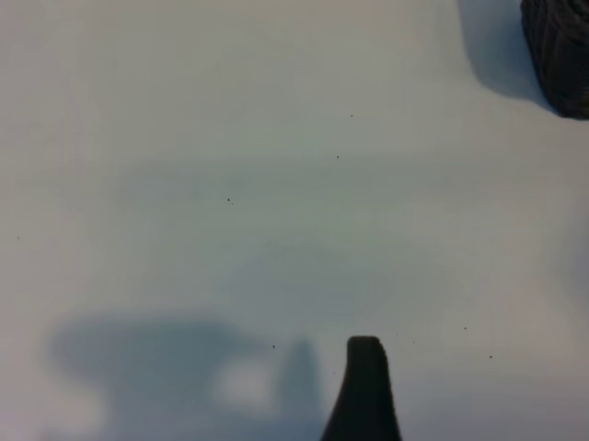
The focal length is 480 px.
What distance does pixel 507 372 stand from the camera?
28.7 cm

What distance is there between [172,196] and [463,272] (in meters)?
0.208

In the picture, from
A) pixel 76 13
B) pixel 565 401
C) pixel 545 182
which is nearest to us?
pixel 565 401

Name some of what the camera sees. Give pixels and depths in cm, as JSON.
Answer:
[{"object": "basket", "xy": [561, 50], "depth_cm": 35.7}]

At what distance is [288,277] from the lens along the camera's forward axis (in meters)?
0.313

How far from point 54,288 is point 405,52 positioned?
0.332 m

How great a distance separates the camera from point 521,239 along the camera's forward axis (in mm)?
331

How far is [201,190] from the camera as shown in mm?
344

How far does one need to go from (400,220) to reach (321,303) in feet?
0.276

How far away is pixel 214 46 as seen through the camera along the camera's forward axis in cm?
41.7

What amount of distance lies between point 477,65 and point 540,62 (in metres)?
0.049

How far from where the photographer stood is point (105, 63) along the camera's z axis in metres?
0.402

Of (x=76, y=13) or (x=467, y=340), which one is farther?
(x=76, y=13)

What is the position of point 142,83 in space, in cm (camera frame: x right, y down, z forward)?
(-13.0, -10.3, 39.3)

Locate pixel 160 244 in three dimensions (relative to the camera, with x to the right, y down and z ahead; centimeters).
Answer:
(-9.4, 2.5, 32.2)

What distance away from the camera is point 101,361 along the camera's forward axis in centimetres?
28.4

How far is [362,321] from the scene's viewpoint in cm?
30.0
